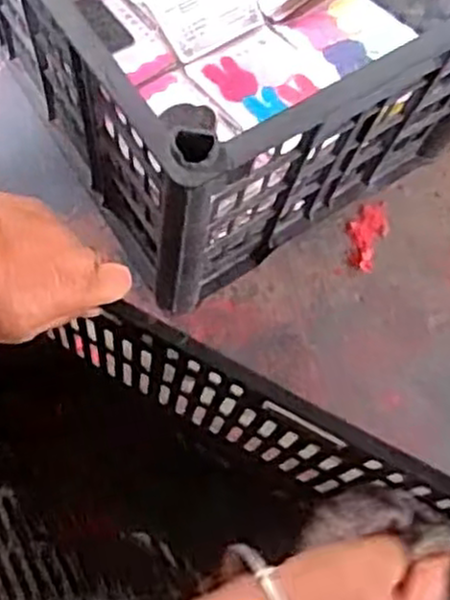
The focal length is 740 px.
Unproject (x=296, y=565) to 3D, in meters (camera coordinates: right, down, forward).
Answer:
(0.033, 0.124, 0.399)

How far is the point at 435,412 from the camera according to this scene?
660mm

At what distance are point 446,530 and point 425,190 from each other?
36.2 cm

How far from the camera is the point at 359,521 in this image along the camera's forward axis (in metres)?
0.454

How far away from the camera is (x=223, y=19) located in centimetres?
63.5

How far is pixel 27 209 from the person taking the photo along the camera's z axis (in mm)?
410

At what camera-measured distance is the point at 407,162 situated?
71.9 cm

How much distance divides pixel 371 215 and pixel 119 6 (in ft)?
1.005

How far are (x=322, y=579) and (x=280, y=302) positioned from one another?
1.011ft

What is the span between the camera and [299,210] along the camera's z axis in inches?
25.95

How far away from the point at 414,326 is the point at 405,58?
29.9 centimetres

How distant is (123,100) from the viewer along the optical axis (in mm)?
418

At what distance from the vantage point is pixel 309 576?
1.291 feet

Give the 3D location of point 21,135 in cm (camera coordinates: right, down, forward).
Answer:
(-19.9, -16.0, 69.3)

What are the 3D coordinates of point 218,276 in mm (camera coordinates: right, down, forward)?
(-7, -24, 667)

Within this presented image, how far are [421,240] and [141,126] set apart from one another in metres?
0.377

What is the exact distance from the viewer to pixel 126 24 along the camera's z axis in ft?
2.071
